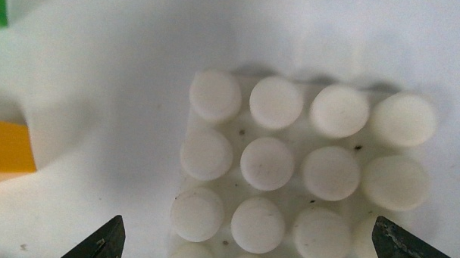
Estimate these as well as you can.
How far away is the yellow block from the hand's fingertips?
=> around 144 mm
